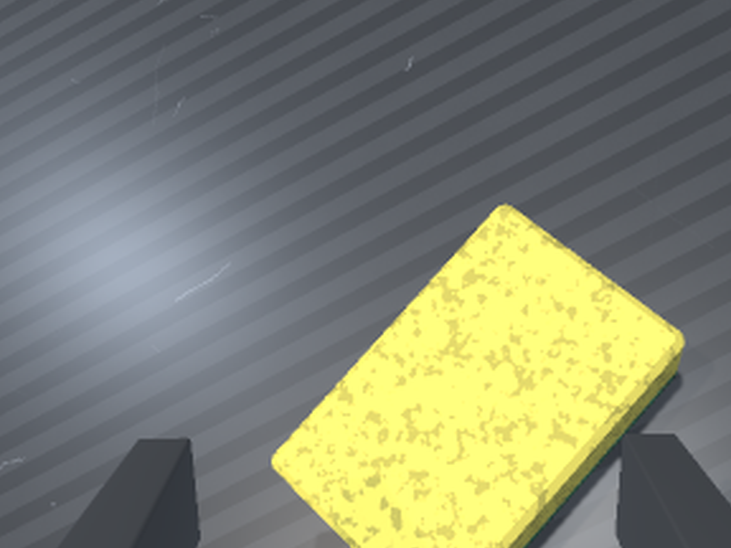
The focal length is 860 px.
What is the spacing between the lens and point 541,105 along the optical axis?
252 millimetres

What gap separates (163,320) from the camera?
263 millimetres

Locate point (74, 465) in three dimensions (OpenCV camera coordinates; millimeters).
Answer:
(-85, 56, 254)

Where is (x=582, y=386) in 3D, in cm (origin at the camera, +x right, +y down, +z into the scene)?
(4.8, 2.5, 18.9)

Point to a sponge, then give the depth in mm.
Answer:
[478, 414], 193 mm

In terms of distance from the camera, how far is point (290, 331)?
0.250 meters

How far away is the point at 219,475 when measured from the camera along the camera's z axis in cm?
24.1

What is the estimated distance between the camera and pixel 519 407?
0.191 meters

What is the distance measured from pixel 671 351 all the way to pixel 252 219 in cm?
13.3

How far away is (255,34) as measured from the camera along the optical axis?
29.0 cm

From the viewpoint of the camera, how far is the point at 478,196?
24.8 centimetres

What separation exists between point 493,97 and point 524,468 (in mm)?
119

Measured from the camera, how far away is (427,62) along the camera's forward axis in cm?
26.8
